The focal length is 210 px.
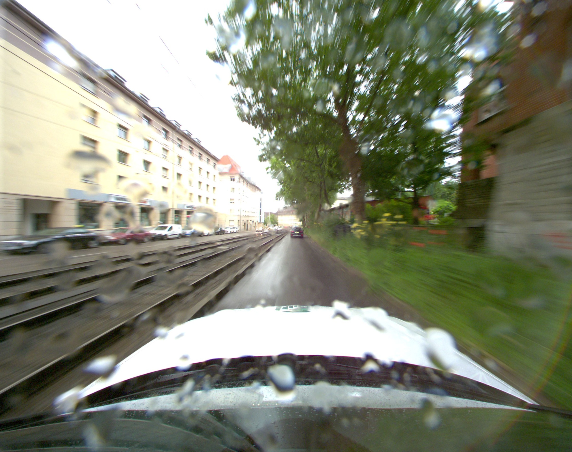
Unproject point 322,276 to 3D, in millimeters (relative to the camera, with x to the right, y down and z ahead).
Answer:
(1105, 1750, 7369)

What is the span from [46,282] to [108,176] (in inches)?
809

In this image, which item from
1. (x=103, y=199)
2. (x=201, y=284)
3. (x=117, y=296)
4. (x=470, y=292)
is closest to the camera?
(x=470, y=292)

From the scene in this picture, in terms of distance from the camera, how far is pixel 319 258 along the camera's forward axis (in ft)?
36.3

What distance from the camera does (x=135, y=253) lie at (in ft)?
42.9

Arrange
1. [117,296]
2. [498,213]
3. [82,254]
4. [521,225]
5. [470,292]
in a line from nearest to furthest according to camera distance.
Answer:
[470,292]
[117,296]
[521,225]
[498,213]
[82,254]

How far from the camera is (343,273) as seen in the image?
7.66 meters

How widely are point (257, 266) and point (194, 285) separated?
3.00 meters

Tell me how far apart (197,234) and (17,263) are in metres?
21.4

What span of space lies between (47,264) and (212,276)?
827 centimetres

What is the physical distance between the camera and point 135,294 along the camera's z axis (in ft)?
18.2

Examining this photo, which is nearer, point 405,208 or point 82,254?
point 82,254

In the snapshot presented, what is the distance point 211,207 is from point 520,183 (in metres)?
48.8

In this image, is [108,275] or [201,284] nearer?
[201,284]

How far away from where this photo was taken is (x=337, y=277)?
7167 millimetres

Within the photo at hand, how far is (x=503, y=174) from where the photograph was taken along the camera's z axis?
7779mm

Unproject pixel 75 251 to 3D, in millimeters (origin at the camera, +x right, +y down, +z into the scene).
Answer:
(-14224, 1740, 14211)

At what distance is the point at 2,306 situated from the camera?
4885 mm

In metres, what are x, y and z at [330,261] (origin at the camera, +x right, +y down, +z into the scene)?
(1.95, 1.76, 10.41)

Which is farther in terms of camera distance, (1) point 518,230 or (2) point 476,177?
(2) point 476,177

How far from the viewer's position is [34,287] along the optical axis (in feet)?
19.7

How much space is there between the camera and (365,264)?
21.5ft

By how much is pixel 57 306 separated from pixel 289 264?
7.04m
